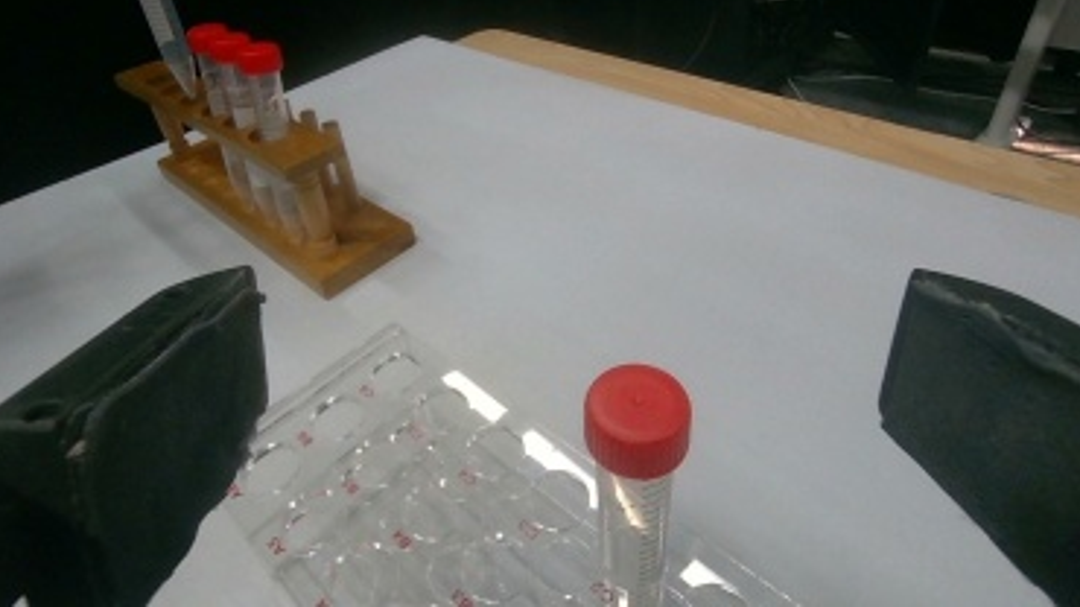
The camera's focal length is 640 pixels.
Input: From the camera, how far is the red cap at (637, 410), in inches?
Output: 4.8
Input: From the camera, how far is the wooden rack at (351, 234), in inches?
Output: 15.0
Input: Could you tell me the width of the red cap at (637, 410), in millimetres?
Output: 20
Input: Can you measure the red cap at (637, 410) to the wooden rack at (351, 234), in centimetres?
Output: 28.8
